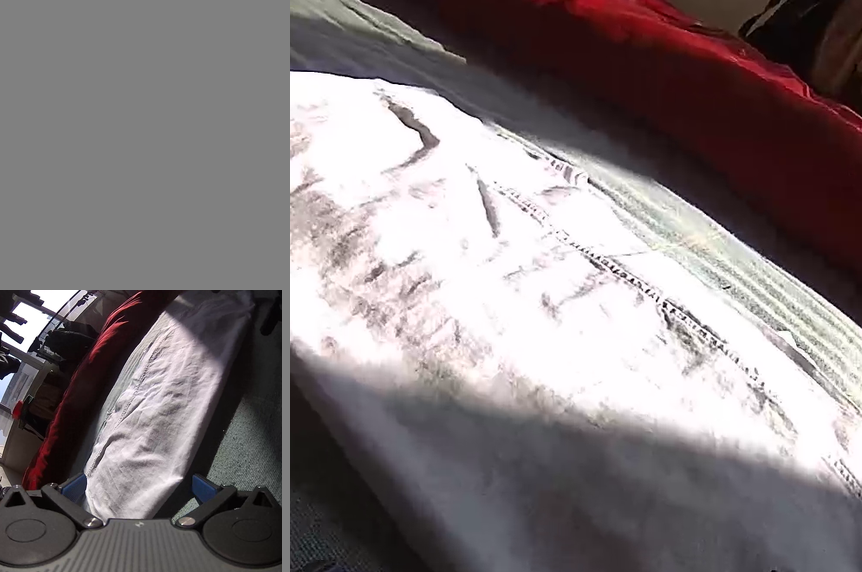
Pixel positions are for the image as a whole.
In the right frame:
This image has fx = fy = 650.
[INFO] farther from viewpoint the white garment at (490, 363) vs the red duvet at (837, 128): the red duvet
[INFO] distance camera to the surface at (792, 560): 24.1 cm
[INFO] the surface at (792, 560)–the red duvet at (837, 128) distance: 49.5 cm
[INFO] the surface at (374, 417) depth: 21.0 cm
